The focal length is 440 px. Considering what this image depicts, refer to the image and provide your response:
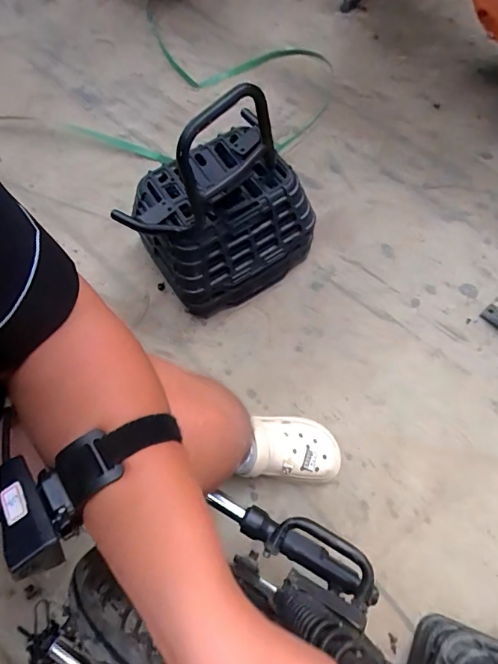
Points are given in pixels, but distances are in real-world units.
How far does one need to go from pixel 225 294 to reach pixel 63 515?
646 mm

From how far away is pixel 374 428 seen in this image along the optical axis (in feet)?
2.850

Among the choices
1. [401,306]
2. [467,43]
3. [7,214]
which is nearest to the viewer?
[7,214]

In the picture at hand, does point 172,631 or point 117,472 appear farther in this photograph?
point 117,472

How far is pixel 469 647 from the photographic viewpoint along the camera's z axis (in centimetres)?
64.3

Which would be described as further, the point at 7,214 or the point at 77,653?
the point at 77,653

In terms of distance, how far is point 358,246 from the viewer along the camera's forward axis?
39.50 inches

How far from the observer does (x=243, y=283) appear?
0.889 metres

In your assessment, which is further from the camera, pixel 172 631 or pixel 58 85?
pixel 58 85

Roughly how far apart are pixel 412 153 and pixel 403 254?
0.270m

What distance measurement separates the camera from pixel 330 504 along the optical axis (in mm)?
842

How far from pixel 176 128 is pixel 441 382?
2.828 ft

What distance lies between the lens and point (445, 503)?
0.821 m

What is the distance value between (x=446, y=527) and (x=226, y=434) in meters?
0.619

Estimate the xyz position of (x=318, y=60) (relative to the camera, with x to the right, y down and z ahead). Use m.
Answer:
(0.171, -0.672, 1.089)

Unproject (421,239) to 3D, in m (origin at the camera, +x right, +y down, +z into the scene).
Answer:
(0.399, -0.214, 1.019)

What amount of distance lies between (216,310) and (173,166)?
0.972ft

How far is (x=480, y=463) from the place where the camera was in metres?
0.851

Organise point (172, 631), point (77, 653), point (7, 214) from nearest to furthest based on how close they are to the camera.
point (172, 631) < point (7, 214) < point (77, 653)

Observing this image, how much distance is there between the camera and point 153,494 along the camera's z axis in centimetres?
27.1

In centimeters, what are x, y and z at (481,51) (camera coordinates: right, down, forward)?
(60.0, -72.3, 113.8)

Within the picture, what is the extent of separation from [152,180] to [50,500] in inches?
26.33

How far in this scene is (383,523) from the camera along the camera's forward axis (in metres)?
0.825
